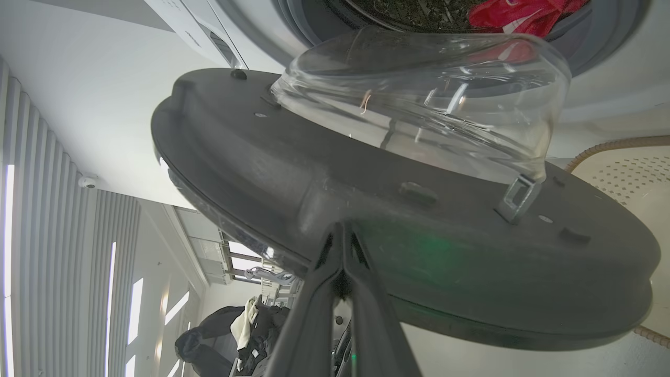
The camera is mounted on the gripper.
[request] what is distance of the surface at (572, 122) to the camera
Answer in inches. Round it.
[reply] About 15 inches from the camera.
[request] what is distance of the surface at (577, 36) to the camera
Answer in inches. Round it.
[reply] About 10 inches from the camera.
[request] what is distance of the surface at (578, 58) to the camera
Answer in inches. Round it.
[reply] About 10 inches from the camera.
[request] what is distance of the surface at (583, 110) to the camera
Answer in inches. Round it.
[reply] About 13 inches from the camera.
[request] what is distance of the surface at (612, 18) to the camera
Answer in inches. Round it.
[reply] About 8 inches from the camera.
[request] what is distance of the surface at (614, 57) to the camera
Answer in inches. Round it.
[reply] About 10 inches from the camera.
